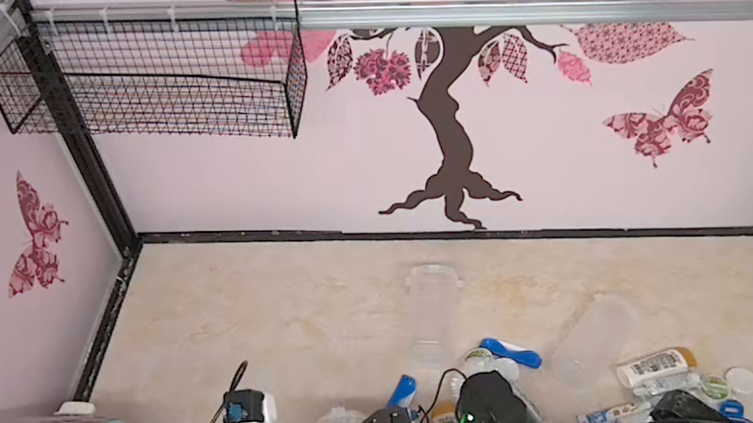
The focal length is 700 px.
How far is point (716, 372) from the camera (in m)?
1.044
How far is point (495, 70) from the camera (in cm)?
105.3
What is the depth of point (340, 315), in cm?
113.3
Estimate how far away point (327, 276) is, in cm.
119.0
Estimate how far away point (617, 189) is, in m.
1.226
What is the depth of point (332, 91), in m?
1.071
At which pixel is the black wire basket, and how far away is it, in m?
(226, 76), 0.818 m
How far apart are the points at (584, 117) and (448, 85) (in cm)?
22.9
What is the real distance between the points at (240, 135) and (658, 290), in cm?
70.7
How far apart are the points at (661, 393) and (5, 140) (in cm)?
93.3
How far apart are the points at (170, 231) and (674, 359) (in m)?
0.908
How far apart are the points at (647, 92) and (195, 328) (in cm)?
80.2
